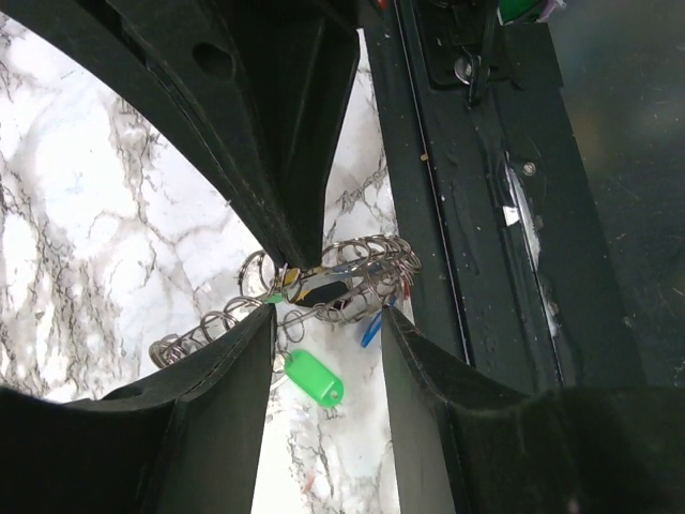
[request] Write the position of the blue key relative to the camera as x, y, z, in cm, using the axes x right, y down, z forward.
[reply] (1.9, 5.1, 30.7)
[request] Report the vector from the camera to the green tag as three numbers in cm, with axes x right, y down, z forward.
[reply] (-2.3, 8.2, 29.9)
